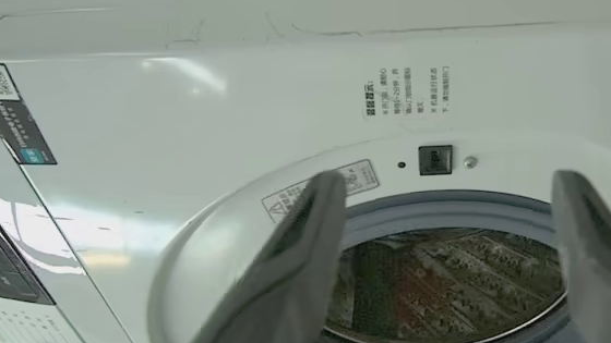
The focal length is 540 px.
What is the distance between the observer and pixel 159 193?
0.360 m

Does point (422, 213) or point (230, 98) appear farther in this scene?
point (422, 213)

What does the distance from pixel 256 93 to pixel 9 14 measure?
0.509ft

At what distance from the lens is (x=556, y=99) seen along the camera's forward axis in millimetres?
280

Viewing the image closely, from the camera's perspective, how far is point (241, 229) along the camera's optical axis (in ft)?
1.305

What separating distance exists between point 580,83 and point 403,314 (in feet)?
1.578

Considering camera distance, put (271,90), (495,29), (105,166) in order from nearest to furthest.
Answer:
(495,29) → (271,90) → (105,166)

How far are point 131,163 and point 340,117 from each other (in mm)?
128

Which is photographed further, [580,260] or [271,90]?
[271,90]

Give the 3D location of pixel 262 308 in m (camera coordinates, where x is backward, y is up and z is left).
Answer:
(-0.083, -0.020, 0.006)

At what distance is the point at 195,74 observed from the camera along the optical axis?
0.989 feet

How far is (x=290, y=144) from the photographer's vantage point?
1.059 ft

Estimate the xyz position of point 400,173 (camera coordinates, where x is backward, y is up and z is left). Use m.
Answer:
(-0.353, -0.001, -0.062)

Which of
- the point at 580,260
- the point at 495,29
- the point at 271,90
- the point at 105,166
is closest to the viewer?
the point at 580,260

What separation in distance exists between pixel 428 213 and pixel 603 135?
0.431 feet

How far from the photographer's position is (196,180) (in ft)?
1.146

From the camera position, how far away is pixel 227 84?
0.303 m

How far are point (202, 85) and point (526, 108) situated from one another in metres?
0.177

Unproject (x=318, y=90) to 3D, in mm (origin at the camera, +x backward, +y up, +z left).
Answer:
(-298, 44, -7)

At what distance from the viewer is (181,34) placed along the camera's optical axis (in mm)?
300

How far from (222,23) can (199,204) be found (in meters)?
0.117

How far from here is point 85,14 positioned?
0.335 m

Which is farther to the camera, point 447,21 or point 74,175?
point 74,175
